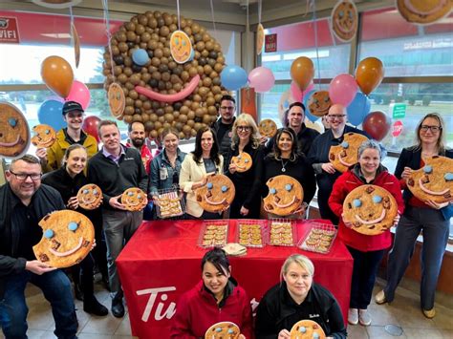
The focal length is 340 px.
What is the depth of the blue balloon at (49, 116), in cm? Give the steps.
Endpoints: (55, 99), (55, 130)
Physical size ≈ 31.6 cm
Apparent size = 130 − 99 = 31 px
Distance from the camera = focal length × physical size ÷ apparent size = 340 × 31.6 ÷ 31 = 346.6 cm
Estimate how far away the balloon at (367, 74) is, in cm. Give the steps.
Endpoints: (367, 57), (367, 95)
Physical size ≈ 36.8 cm
Apparent size = 95 − 57 = 38 px
Distance from the camera = focal length × physical size ÷ apparent size = 340 × 36.8 ÷ 38 = 329.3 cm
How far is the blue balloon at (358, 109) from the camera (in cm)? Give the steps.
Endpoints: (366, 95), (349, 122)
Physical size ≈ 32.4 cm
Apparent size = √((366 − 349)² + (122 − 95)²) = 32 px
Distance from the camera = focal length × physical size ÷ apparent size = 340 × 32.4 ÷ 32 = 344.2 cm
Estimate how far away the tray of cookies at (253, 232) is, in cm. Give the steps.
Endpoints: (236, 232), (266, 232)
Physical size ≈ 22.6 cm
Apparent size = 266 − 236 = 30 px
Distance from the camera = focal length × physical size ÷ apparent size = 340 × 22.6 ÷ 30 = 256.1 cm
